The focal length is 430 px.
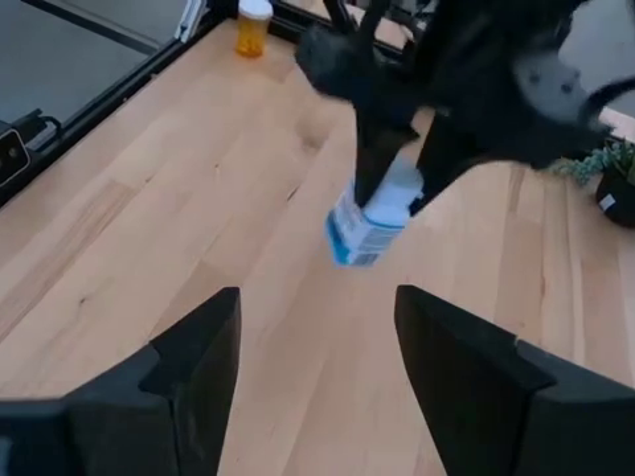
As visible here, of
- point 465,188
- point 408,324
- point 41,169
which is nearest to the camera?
point 408,324

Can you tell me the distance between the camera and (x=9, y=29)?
1.785 meters

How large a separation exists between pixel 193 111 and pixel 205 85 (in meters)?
0.057

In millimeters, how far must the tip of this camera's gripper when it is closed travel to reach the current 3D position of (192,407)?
49

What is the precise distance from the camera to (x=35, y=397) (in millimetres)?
295

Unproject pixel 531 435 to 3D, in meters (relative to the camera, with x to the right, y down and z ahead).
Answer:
(0.030, 0.028, 0.064)

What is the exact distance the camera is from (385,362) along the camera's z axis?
384 mm

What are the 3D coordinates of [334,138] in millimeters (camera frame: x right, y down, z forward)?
(20, -127, 549)

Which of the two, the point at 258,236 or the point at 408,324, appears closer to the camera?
the point at 408,324

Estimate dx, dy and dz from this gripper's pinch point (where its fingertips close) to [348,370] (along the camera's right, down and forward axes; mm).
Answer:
(24, 96, 261)

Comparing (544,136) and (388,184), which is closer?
(544,136)

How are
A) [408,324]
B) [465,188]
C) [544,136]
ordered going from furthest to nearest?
[465,188], [544,136], [408,324]

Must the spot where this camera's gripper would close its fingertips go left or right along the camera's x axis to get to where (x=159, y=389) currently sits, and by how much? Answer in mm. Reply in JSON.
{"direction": "left", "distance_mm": 24}

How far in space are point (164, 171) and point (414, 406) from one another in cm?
33.5

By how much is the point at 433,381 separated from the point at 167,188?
39.7 centimetres

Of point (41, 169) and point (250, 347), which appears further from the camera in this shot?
point (41, 169)

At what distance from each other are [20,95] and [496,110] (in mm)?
1898

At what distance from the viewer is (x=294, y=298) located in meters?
0.399

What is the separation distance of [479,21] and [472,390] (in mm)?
201

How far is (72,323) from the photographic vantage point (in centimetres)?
33.2

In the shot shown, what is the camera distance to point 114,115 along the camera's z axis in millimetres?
480

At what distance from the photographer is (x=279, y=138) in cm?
52.5

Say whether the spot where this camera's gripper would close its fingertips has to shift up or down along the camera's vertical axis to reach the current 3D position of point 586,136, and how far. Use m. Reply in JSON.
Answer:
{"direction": "up", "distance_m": 0.065}

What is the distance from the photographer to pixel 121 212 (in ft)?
1.329

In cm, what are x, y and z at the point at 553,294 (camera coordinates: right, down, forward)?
(25.4, 6.1, 48.3)

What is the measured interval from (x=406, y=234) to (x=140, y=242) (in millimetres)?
279

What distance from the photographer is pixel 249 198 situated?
0.456 m
